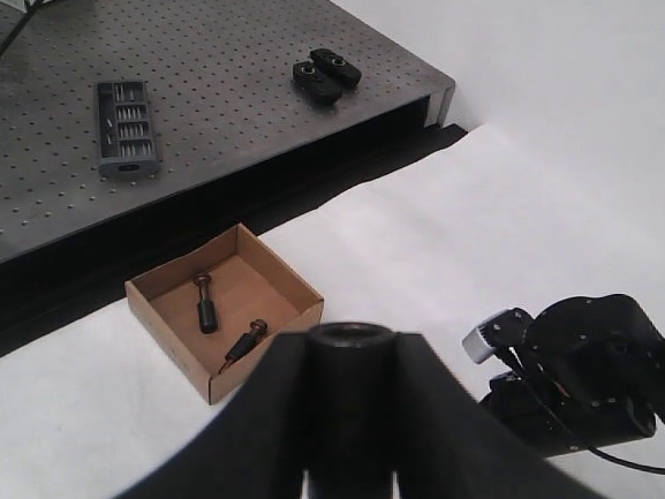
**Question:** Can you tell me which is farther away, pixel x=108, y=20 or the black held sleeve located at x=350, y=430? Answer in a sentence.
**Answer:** Pixel x=108, y=20, it's more distant.

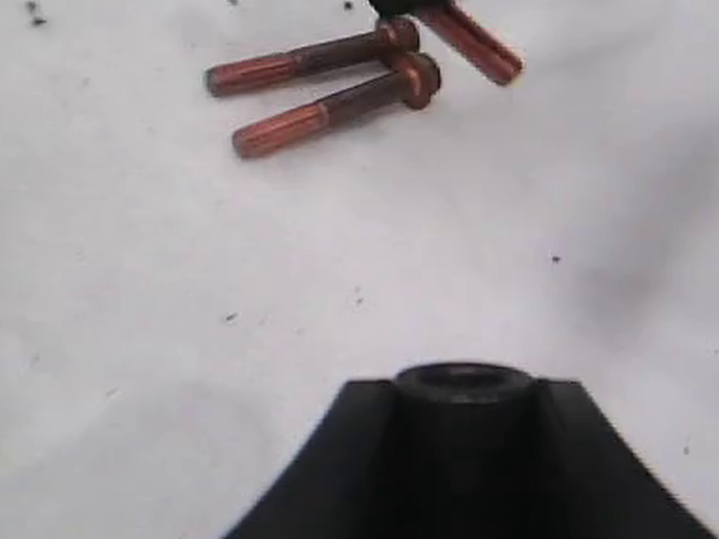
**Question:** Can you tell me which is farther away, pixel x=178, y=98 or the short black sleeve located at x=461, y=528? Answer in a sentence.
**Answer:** Pixel x=178, y=98, it's more distant.

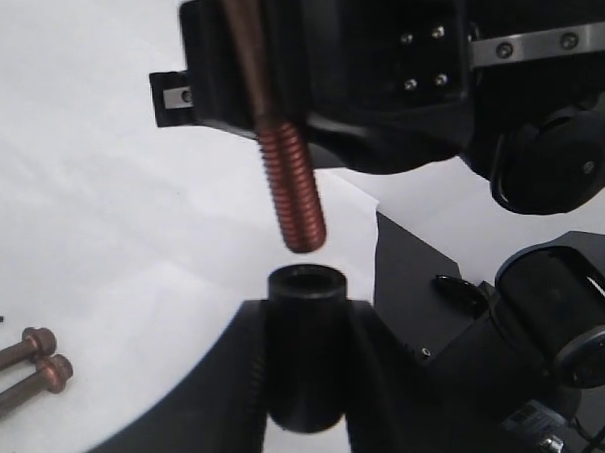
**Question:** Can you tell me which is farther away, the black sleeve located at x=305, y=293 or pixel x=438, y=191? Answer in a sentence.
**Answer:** Pixel x=438, y=191, it's more distant.

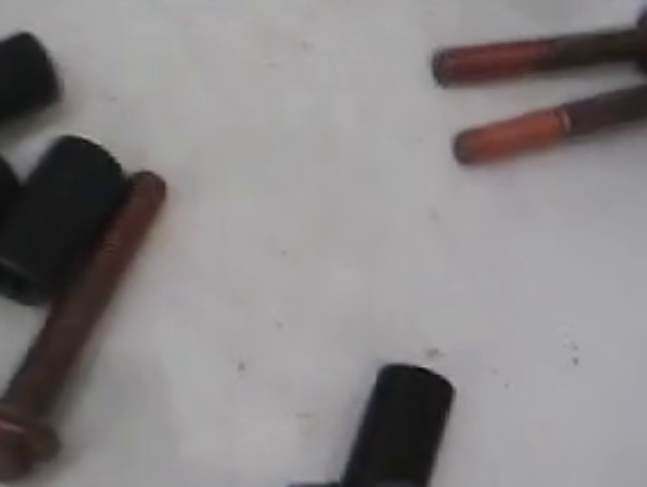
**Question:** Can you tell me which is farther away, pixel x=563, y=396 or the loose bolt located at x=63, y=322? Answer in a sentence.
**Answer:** Pixel x=563, y=396, it's more distant.

